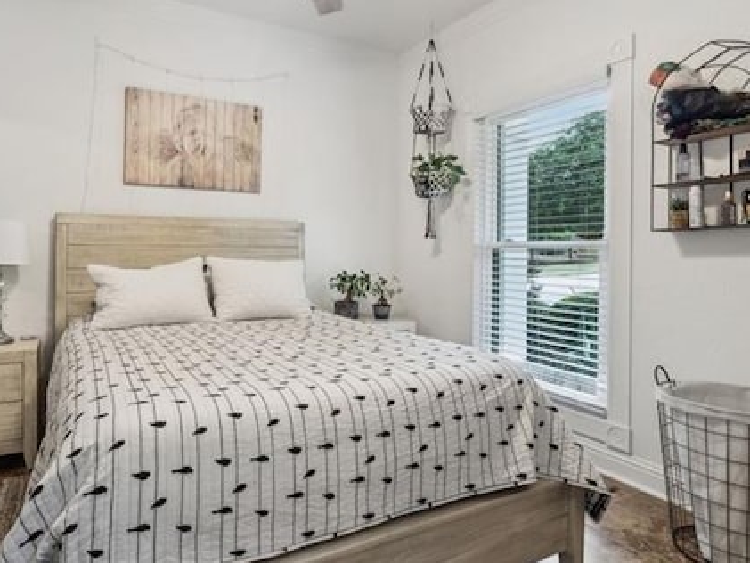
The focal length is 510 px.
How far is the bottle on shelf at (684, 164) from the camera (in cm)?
224.6
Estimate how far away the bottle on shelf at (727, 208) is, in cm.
209.8
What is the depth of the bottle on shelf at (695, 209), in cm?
220.6
